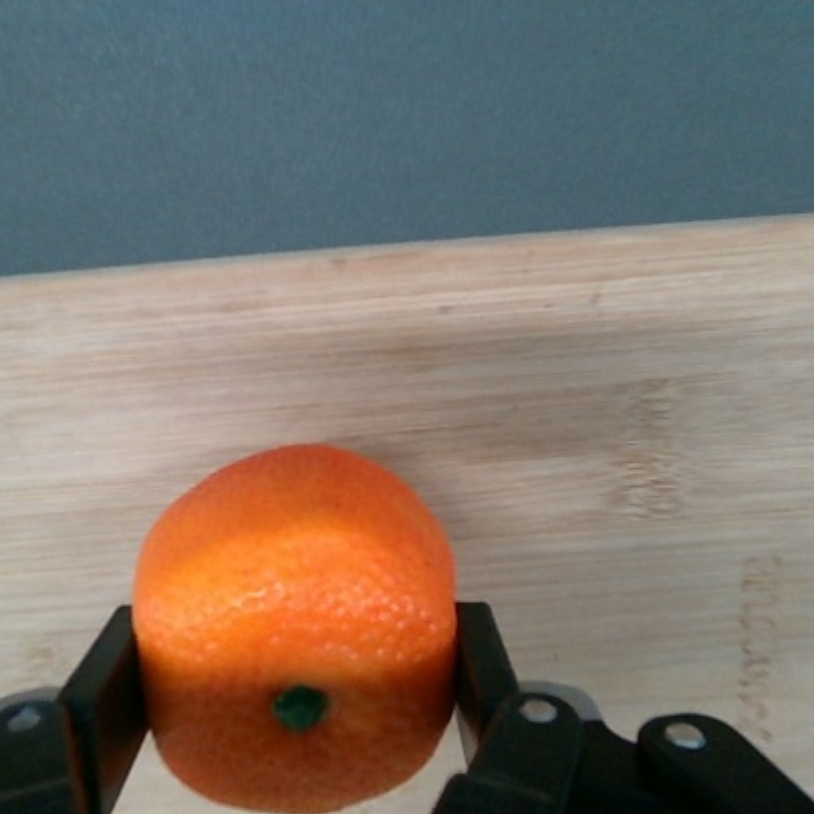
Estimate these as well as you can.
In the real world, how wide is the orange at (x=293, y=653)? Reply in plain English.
My estimate is 5.8 centimeters.
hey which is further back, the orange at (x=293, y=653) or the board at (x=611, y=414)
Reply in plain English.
The board is the more distant one.
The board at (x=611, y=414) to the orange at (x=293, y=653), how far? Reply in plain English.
Somewhere around 10.0 centimeters.
